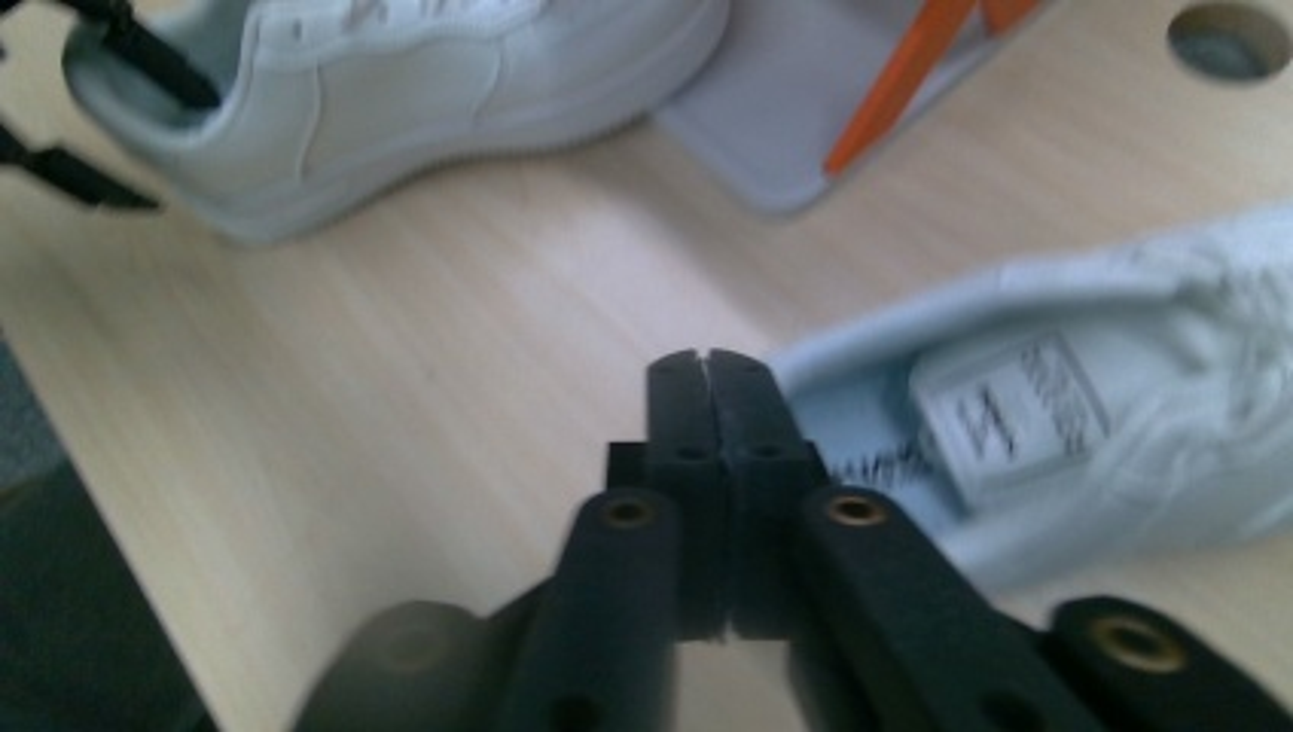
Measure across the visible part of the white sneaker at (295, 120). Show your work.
True size ~ 21.9 cm
Edge pixels: (96, 120), (629, 120)
Size in pixels = 629 - 96 = 533 px
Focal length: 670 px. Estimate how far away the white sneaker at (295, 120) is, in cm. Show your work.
Distance from the camera = focal length * true size / size in pixels = 670 * 21.9 / 533 = 27.5 cm
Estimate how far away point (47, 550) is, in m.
0.407
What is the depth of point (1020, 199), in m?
0.288
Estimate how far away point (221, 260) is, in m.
0.339
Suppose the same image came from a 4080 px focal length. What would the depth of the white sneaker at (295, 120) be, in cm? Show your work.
Distance from the camera = focal length * true size / size in pixels = 4080 * 21.9 / 533 = 167.6 cm
